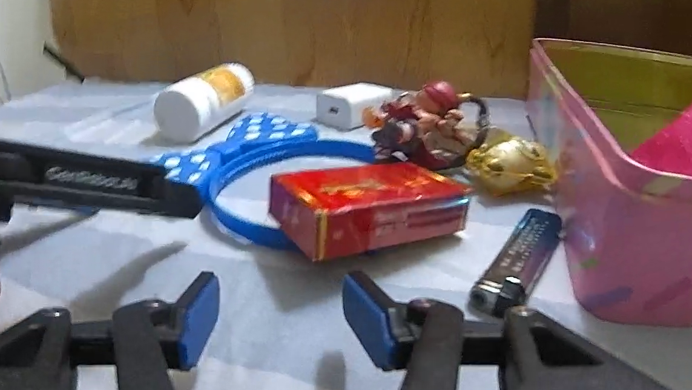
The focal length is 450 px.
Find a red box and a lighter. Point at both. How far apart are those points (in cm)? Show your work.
Red box: at (367, 209), depth: about 17.0 cm
Lighter: at (518, 258), depth: about 17.8 cm
Offset across the image: about 7.6 cm
Depth offset = 17.8 - 17.0 = 0.8 cm
Total distance = sqrt(offset across the image^2 + depth offset^2) = sqrt(7.6^2 + 0.8^2) = 7.6 cm
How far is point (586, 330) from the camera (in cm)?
14.1
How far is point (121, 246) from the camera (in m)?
0.227
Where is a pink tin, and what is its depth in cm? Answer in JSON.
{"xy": [639, 245], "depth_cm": 12.7}
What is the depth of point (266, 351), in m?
0.156
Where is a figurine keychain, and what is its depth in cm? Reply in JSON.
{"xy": [433, 124], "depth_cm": 25.9}
